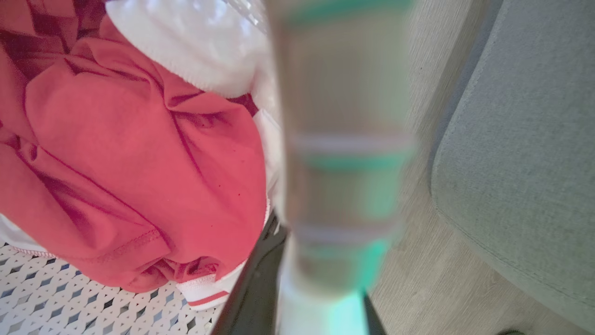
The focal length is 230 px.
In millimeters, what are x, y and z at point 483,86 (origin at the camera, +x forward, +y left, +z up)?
(239, -200, 86)

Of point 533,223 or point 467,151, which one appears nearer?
point 533,223

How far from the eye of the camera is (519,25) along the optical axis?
0.720 feet

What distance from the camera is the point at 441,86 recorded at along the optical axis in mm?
375

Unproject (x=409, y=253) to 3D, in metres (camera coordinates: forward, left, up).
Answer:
(0.451, -0.224, -0.173)

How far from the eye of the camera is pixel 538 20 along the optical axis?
20.1 centimetres

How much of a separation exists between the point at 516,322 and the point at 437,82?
1.851 ft

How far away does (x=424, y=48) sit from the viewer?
1.193 feet

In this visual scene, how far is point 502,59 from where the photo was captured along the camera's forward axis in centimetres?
22.7

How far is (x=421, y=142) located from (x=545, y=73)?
0.22m

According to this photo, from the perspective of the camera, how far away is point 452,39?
359 millimetres

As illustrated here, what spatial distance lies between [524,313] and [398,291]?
303 mm

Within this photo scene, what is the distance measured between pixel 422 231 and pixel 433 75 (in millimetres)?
283

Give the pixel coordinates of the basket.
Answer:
[70,298]

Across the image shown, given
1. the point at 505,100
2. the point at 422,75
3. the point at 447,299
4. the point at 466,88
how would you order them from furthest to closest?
the point at 447,299
the point at 422,75
the point at 466,88
the point at 505,100

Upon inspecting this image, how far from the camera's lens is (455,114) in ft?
0.87

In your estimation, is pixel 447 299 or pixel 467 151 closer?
pixel 467 151

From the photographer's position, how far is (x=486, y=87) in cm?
23.5
